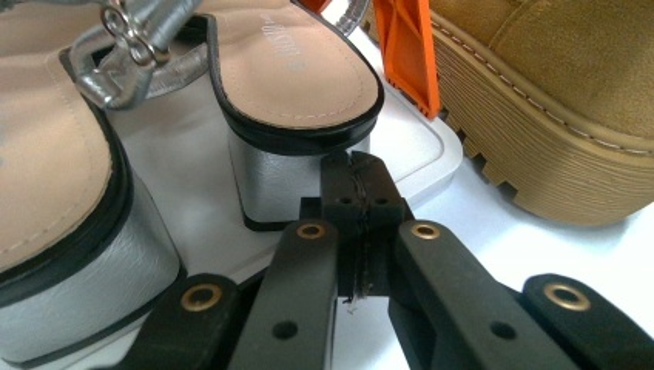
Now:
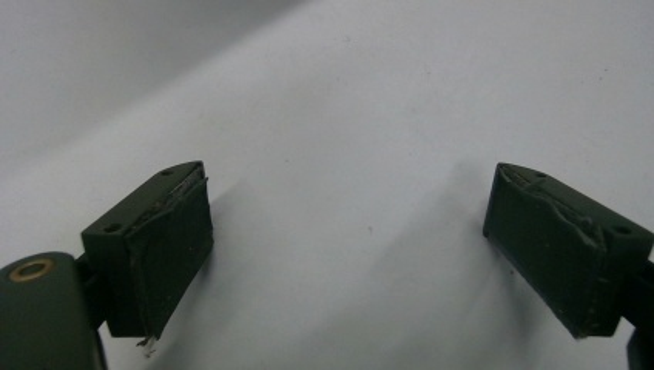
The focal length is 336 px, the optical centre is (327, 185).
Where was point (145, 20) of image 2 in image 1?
out of view
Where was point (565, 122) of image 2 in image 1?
out of view
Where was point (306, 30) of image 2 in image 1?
out of view
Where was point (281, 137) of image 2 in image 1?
out of view
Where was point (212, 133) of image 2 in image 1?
out of view
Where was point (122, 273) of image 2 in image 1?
on the gripper
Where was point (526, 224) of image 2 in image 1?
on the gripper
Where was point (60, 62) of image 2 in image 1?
out of view
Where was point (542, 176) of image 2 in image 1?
on the gripper
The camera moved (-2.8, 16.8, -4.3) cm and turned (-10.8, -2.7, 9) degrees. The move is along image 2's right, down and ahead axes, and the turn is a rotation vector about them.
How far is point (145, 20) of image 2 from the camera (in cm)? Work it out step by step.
Same point in image 1: out of view, so can't triangulate
Depth ≈ 13.8 cm
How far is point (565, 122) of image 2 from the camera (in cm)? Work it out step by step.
Same point in image 1: out of view, so can't triangulate
Depth ≈ 12.0 cm
